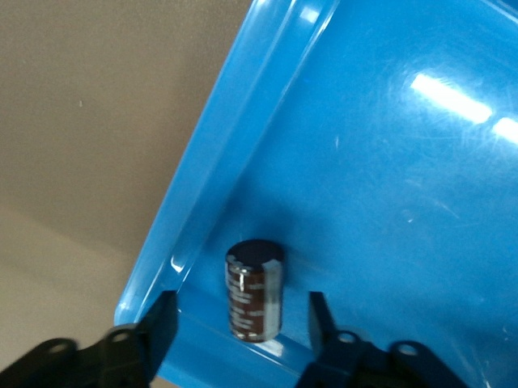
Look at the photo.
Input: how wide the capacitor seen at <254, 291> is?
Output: 2.6 centimeters.
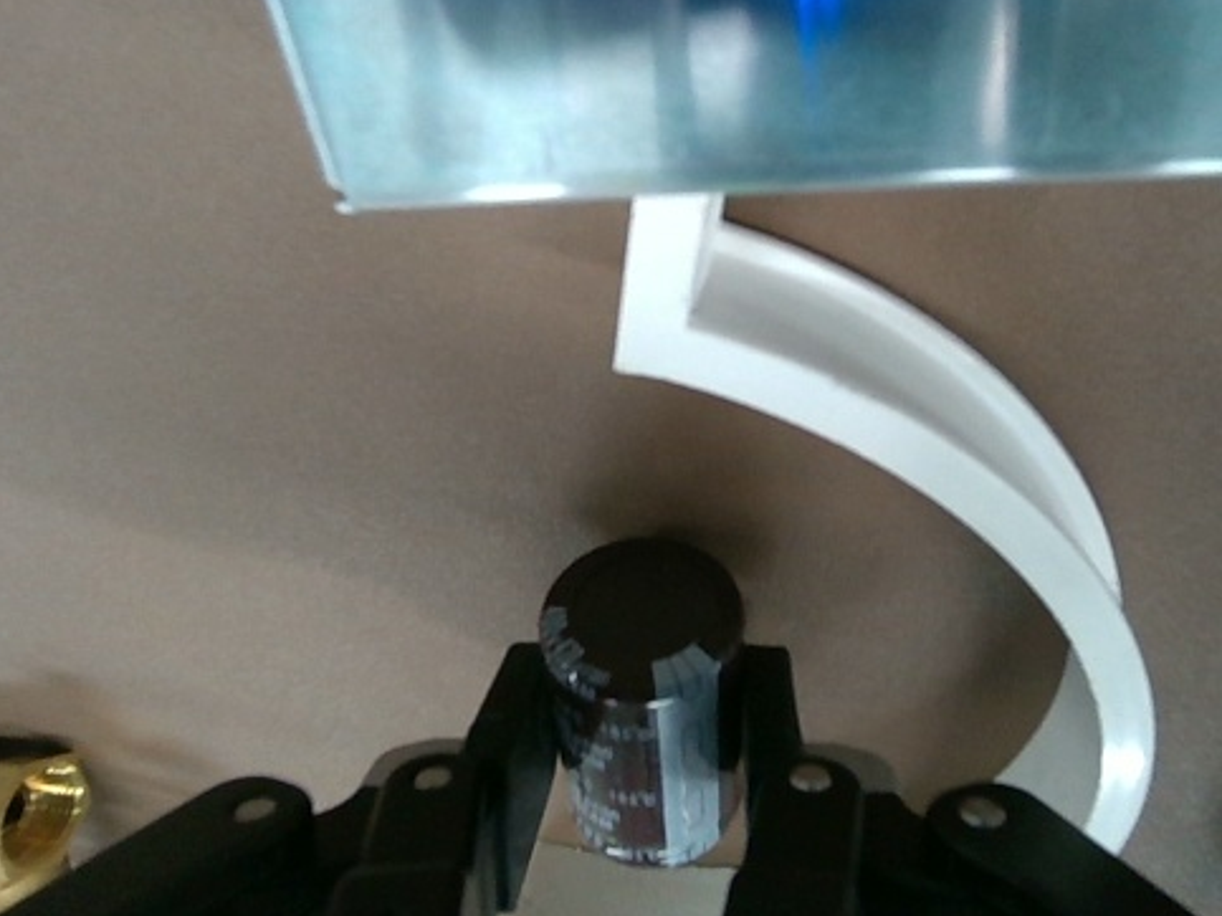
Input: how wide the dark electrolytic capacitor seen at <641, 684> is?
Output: 2.3 centimeters.
